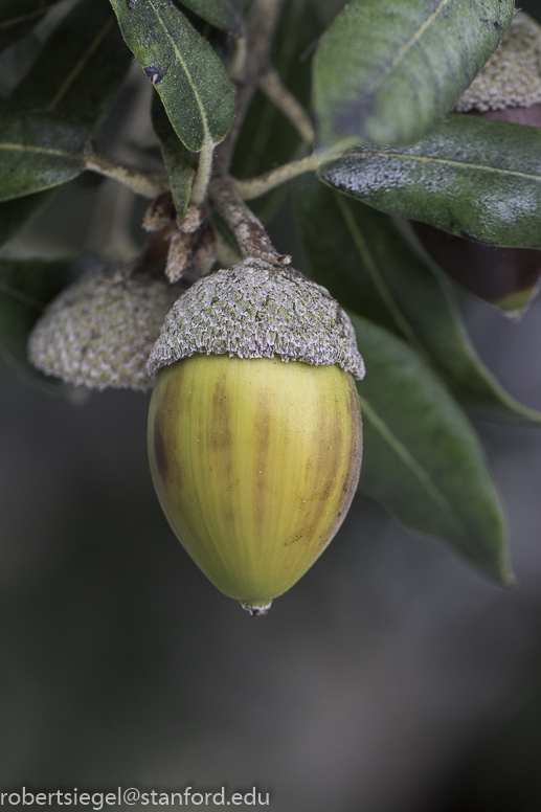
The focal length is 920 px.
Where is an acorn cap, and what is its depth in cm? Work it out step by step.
Pixel: (258, 319)
Edge pixels: (168, 315), (351, 323)
Size in pixels = √((351 - 168)² + (323 - 315)²) = 183 px
Actual size ≈ 1.5 cm
Distance from the camera = focal length · actual size / size in pixels = 920 · 1.5 / 183 = 7.5 cm
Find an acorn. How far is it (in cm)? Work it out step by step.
Pixel: (255, 425)
Edge pixels: (252, 613), (258, 262)
Size in pixels = √((258 - 252)² + (613 - 262)²) = 351 px
Actual size ≈ 2.8 cm
Distance from the camera = focal length · actual size / size in pixels = 920 · 2.8 / 351 = 7.3 cm
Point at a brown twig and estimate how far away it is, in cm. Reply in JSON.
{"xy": [243, 223], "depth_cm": 8.1}
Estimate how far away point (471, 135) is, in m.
0.081
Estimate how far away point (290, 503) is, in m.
0.074
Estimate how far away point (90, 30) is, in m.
0.101
